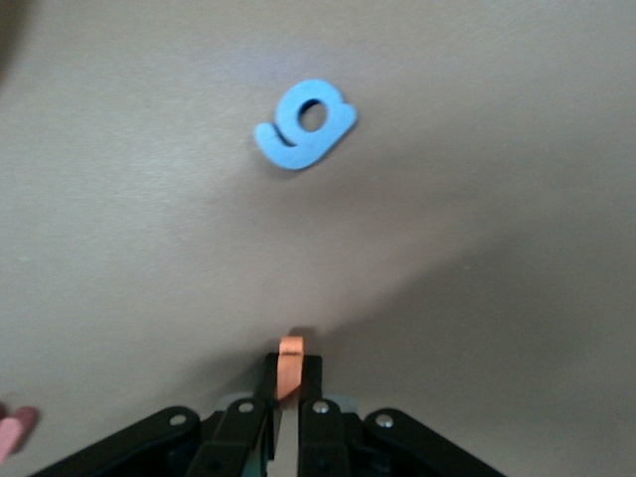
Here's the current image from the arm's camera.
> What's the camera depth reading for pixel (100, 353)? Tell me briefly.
Estimated at 155 mm.
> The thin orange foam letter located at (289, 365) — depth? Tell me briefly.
139 mm or so.
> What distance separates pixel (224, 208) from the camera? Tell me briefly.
Close to 146 mm.
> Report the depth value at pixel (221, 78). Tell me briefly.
The camera is 138 mm from pixel (221, 78).
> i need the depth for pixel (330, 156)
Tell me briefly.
The depth is 143 mm.
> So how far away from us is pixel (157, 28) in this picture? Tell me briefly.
The depth is 135 mm.
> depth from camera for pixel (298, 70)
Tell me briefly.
It's roughly 138 mm from the lens.
